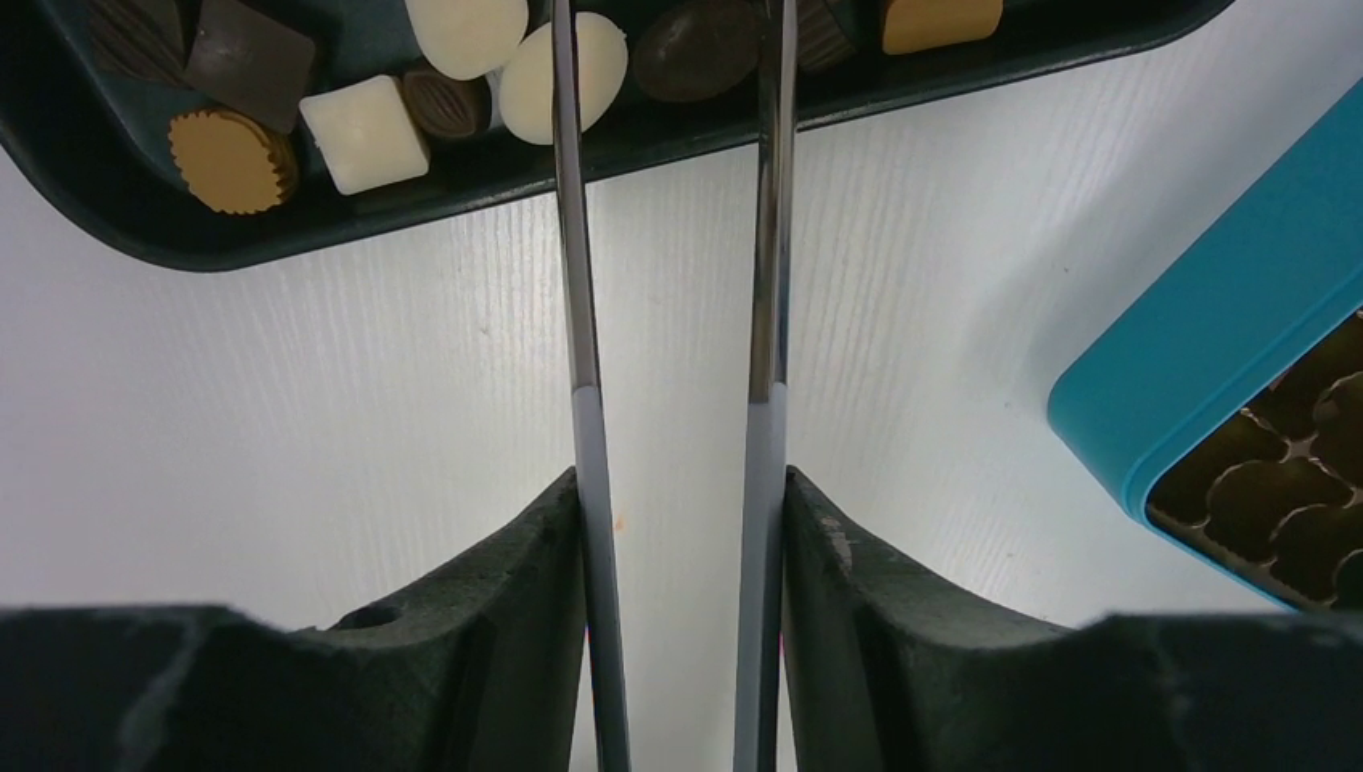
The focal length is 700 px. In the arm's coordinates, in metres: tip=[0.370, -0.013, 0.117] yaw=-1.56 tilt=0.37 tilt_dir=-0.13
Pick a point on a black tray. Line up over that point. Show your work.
Black tray: at (82, 119)
Spot straight below the gripper: (668, 292)
Offset right in the image ~ -0.163 m
Offset up in the image ~ 0.061 m
Image right, in the arm's axes = (cos(yaw), sin(yaw)) = (cos(-1.56), sin(-1.56)) = (0.011, -1.000)
Image up, in the arm's axes = (-sin(yaw), cos(yaw)) = (1.000, 0.011)
Move = offset right * image right + offset up * image up = -0.163 * (0.011, -1.000) + 0.061 * (1.000, 0.011) = (0.059, 0.164) m
Goal = tip + move = (0.370, -0.013) + (0.059, 0.164) = (0.429, 0.151) m
Distance to move = sqrt(0.059**2 + 0.164**2) = 0.174 m
Lined up before the move (within 0.02 m)? 0.174 >= 0.02, so no
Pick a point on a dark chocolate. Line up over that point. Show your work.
Dark chocolate: at (447, 103)
Spot straight below the gripper: (668, 292)
Offset right in the image ~ -0.060 m
Offset up in the image ~ 0.065 m
Image right, in the arm's axes = (cos(yaw), sin(yaw)) = (cos(-1.56), sin(-1.56)) = (0.011, -1.000)
Image up, in the arm's axes = (-sin(yaw), cos(yaw)) = (1.000, 0.011)
Move = offset right * image right + offset up * image up = -0.060 * (0.011, -1.000) + 0.065 * (1.000, 0.011) = (0.064, 0.061) m
Goal = tip + move = (0.370, -0.013) + (0.064, 0.061) = (0.434, 0.048) m
Distance to move = sqrt(0.064**2 + 0.061**2) = 0.088 m
Lined up before the move (within 0.02 m)? 0.088 >= 0.02, so no
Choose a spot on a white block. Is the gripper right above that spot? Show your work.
White block: at (372, 143)
Spot straight below the gripper: (668, 292)
Offset right in the image ~ -0.082 m
Offset up in the image ~ 0.055 m
Image right, in the arm's axes = (cos(yaw), sin(yaw)) = (cos(-1.56), sin(-1.56)) = (0.011, -1.000)
Image up, in the arm's axes = (-sin(yaw), cos(yaw)) = (1.000, 0.011)
Move = offset right * image right + offset up * image up = -0.082 * (0.011, -1.000) + 0.055 * (1.000, 0.011) = (0.054, 0.083) m
Goal = tip + move = (0.370, -0.013) + (0.054, 0.083) = (0.424, 0.070) m
Distance to move = sqrt(0.054**2 + 0.083**2) = 0.099 m
Lined up (within 0.02 m)? 0.099 >= 0.02, so no
